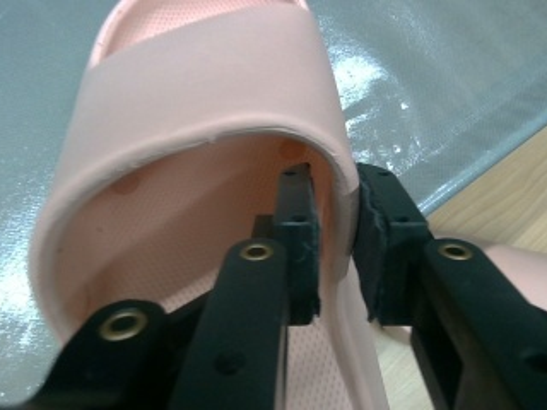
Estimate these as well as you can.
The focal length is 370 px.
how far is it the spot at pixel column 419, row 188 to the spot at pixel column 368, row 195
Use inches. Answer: 3.2
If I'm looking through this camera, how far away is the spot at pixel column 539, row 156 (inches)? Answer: 15.1
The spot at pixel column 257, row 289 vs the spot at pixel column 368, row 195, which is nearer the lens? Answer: spot at pixel column 257, row 289
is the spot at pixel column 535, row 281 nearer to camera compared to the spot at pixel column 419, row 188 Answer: nope
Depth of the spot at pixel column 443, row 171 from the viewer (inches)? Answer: 6.5
